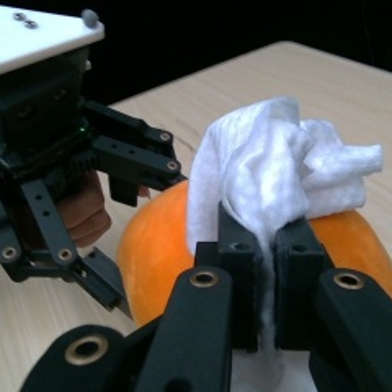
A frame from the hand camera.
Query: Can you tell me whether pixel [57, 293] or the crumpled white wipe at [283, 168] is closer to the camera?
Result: The crumpled white wipe at [283, 168] sits closer.
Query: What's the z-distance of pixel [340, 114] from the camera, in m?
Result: About 0.456 meters.
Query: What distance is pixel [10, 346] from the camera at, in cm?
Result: Roughly 27.9 centimeters.
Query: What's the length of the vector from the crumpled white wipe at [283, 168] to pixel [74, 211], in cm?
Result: 16.2 centimeters or so.
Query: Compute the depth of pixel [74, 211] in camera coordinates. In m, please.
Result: It's roughly 0.220 meters from the lens.
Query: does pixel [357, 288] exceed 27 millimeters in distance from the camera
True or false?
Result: True
